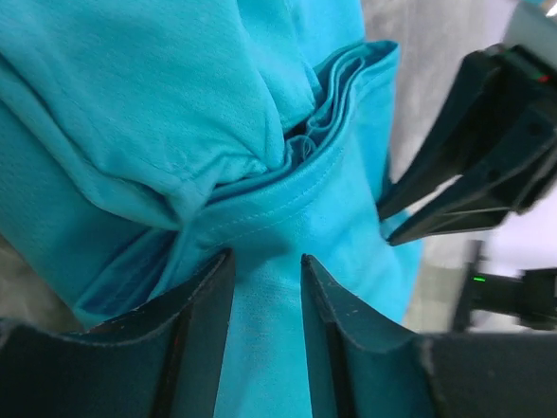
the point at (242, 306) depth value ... 0.156 m.
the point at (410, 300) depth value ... 0.364 m.
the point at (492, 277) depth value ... 0.604 m.
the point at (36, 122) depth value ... 0.090 m.
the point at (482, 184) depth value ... 0.212 m.
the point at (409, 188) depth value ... 0.253 m.
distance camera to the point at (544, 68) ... 0.192 m.
